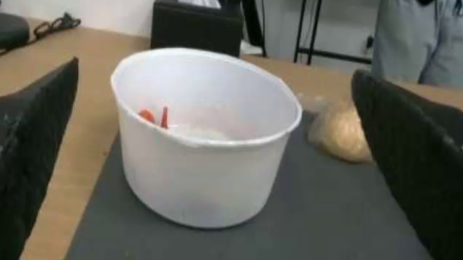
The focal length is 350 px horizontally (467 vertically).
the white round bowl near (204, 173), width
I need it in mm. Best guess: 184mm.
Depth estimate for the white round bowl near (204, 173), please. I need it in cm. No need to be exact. The camera is 36cm from the white round bowl near (204, 173).
